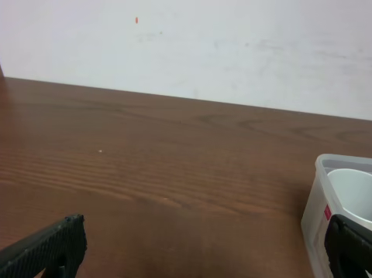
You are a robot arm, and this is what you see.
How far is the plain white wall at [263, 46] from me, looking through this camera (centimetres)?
51.9 cm
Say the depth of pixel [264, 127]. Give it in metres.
0.511 m
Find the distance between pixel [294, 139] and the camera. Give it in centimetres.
47.9 cm
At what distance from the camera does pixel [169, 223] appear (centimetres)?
30.0 cm
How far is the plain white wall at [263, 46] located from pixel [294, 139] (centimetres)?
20.6 cm
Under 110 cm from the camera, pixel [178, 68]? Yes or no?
Yes
